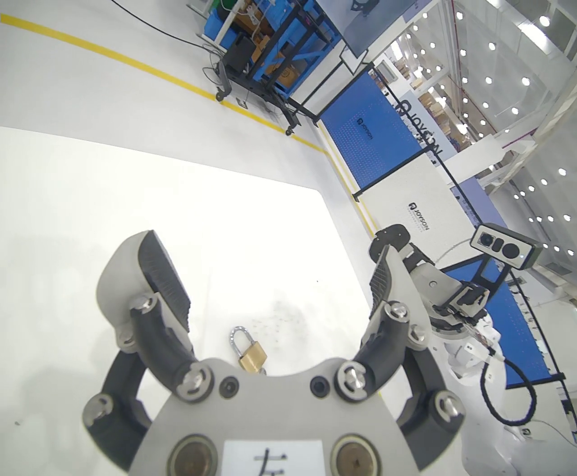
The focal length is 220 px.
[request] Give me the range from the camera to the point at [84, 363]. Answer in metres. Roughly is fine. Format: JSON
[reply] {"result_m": 0.22}
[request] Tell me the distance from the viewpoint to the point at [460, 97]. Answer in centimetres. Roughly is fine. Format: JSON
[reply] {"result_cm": 592}
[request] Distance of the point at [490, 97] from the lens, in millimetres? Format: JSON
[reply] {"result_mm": 5553}
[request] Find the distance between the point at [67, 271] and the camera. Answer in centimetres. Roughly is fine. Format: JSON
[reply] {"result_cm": 24}
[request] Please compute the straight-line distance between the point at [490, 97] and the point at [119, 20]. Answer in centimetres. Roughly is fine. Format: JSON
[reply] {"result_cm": 860}
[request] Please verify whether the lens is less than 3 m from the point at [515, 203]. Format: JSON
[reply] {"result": false}
